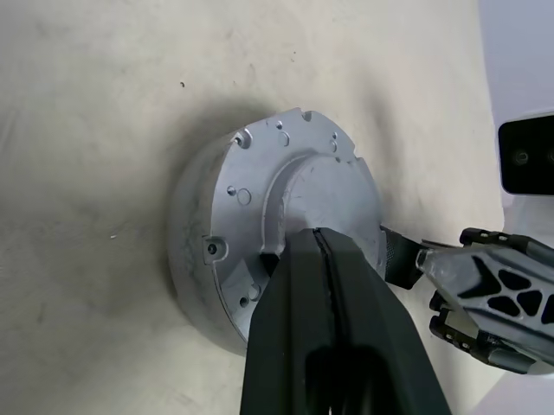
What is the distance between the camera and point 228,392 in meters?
0.132

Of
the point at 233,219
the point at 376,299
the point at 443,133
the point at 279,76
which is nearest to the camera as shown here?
the point at 376,299

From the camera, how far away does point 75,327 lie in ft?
0.322

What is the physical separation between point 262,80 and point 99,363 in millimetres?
131

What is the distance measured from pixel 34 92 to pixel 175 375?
10.0 centimetres

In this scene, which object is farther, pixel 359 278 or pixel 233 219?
pixel 233 219

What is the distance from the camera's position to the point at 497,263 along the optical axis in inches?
4.79

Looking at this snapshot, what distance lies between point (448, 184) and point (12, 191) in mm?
338

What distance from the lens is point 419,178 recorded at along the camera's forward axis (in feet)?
0.918

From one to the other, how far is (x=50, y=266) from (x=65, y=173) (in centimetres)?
2.7

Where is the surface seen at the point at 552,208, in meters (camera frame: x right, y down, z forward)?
(0.126, 0.000, 0.154)

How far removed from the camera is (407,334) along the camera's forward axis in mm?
61

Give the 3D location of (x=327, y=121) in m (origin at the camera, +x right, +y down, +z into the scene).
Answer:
(0.021, -0.036, 0.139)

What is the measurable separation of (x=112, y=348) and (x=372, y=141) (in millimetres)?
193

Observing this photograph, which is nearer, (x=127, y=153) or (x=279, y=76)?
(x=127, y=153)

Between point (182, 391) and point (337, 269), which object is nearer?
point (337, 269)

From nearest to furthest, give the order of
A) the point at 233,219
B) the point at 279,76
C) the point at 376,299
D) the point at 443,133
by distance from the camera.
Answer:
the point at 376,299
the point at 233,219
the point at 279,76
the point at 443,133

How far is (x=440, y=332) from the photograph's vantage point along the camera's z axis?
0.511 feet

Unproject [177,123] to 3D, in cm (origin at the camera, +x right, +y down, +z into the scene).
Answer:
(-3.7, -3.2, 12.7)

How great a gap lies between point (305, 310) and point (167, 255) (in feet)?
0.228

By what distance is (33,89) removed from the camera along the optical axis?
0.312ft

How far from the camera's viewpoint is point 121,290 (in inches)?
4.20

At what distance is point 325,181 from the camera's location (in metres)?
0.126
